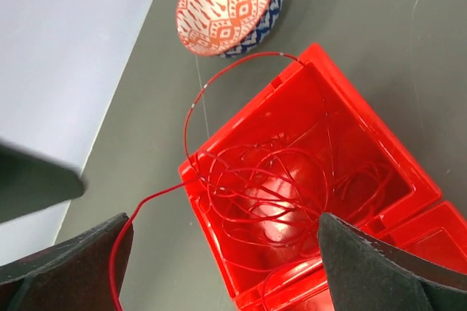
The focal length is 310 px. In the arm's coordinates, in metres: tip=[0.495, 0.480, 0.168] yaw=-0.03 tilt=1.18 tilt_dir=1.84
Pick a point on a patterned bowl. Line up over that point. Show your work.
Patterned bowl: at (225, 18)
Spot straight below the gripper: (323, 229)
Offset right in the picture ≈ -0.085 m
Offset up in the picture ≈ 0.226 m
Picture right, in the arm's axes = (cos(yaw), sin(yaw)) = (cos(-0.03), sin(-0.03)) = (1.000, -0.030)
Picture up, in the arm's axes = (-sin(yaw), cos(yaw)) = (0.030, 1.000)
Move = offset right × picture right + offset up × picture up = -0.085 × (1.000, -0.030) + 0.226 × (0.030, 1.000) = (-0.078, 0.229) m
New position = tip + move = (0.495, 0.480) + (-0.078, 0.229) = (0.417, 0.709) m
Distance to move = √((-0.078)² + 0.229²) = 0.242 m
Lined up before moving (within 0.02 m)? 0.242 ≥ 0.02, so no
